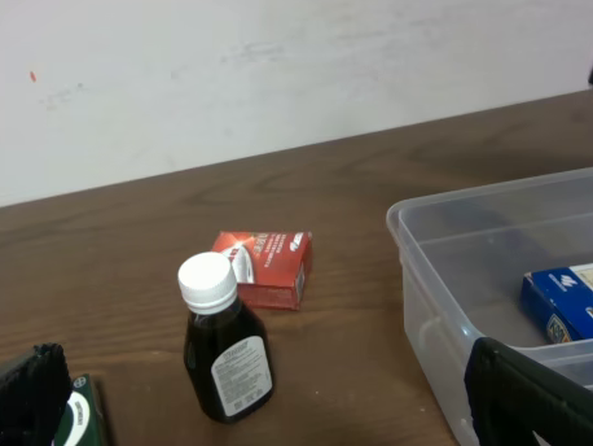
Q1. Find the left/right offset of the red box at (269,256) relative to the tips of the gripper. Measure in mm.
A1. 11 mm right.

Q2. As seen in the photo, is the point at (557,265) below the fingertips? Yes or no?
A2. No.

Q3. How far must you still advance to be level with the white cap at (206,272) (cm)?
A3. 11.4 cm.

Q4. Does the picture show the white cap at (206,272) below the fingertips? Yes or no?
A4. No.

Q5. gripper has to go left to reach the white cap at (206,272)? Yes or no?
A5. Yes.

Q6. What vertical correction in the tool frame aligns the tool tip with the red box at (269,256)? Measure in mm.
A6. 114 mm down.

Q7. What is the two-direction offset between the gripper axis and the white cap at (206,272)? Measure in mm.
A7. 26 mm left and 53 mm down.

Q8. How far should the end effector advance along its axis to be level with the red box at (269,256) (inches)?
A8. 9.0 in.

